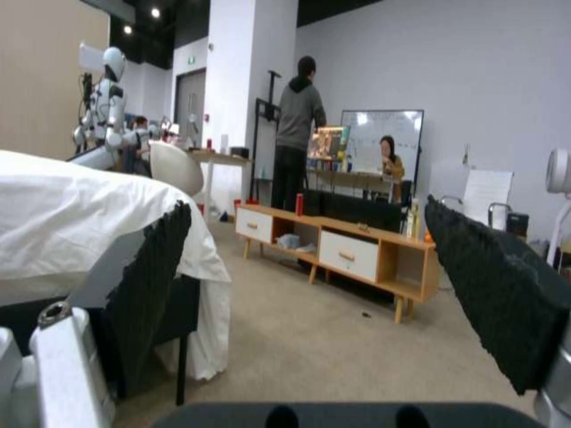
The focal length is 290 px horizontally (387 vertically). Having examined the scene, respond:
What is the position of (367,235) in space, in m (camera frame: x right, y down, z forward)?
(0.517, 0.112, 1.828)

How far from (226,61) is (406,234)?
12.280ft

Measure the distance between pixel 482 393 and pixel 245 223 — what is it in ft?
6.12

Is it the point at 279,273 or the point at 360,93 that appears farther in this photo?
the point at 360,93

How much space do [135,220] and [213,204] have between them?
3696 millimetres

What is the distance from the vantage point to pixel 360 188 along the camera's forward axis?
3.39m

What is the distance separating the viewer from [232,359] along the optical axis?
1.18m

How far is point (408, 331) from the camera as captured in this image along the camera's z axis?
1628 mm

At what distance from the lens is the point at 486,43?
375.4cm

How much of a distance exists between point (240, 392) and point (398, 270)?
130.1cm

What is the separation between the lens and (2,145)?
2.81m

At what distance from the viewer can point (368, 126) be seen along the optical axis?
4.69 m

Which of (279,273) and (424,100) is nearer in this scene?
(279,273)

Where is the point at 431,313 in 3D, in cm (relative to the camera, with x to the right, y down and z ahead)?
(98.8, 52.0, 194.3)

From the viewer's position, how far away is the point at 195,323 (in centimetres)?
91.1

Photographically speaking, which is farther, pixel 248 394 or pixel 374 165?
pixel 374 165

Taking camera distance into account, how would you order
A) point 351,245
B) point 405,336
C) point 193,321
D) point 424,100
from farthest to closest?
1. point 424,100
2. point 351,245
3. point 405,336
4. point 193,321

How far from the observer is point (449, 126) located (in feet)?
13.20

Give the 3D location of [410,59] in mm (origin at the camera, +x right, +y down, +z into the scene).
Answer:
(1890, -1729, 4372)

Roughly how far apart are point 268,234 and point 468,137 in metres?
3.13

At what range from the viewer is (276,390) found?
3.399 ft

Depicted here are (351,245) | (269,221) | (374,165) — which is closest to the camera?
(351,245)

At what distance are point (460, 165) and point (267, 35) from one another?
123.06 inches
